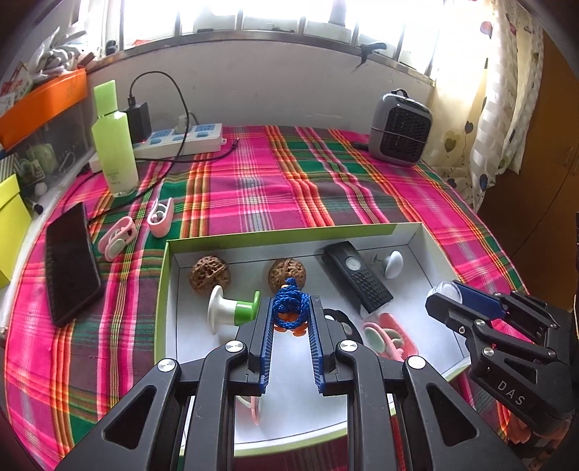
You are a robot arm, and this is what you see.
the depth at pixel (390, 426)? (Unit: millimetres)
40 mm.
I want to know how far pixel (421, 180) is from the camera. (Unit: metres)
0.354 m.
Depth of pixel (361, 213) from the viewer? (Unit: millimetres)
254 mm.
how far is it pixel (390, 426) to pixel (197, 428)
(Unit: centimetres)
5.1 cm.
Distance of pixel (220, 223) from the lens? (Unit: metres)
0.216 m.
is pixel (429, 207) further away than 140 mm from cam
Yes.
